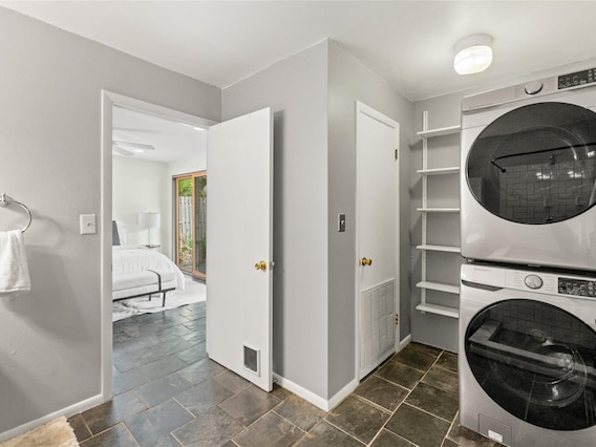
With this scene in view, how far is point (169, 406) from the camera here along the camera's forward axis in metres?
2.05

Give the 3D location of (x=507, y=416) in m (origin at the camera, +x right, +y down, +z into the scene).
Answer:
(1.09, 1.00, 1.50)

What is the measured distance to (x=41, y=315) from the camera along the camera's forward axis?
1.86m

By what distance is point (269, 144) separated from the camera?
2.11m

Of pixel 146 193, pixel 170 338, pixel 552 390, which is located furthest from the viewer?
pixel 146 193

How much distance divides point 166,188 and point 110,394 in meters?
5.44

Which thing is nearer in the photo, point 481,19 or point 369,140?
point 481,19

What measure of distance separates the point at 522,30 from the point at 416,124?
3.80ft

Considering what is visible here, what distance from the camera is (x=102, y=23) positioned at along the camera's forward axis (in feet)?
6.09

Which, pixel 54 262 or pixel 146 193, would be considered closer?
pixel 54 262

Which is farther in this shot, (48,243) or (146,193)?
(146,193)

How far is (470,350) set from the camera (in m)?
1.61

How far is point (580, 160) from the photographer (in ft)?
4.39

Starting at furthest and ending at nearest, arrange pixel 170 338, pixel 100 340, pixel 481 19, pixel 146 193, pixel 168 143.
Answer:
pixel 146 193, pixel 168 143, pixel 170 338, pixel 100 340, pixel 481 19

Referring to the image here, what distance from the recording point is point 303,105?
2.07 meters

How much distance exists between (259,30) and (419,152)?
1.85m

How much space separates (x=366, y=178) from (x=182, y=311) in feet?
10.2

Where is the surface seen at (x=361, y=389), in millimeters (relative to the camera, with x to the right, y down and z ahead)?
(478, 1241, 2189)

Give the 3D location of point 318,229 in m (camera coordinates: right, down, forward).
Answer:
(0.14, 0.04, 2.00)

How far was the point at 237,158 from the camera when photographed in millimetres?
2369

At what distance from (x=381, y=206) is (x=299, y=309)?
1.10 meters

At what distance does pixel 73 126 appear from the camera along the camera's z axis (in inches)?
77.9

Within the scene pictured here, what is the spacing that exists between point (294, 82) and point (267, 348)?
1.93 meters
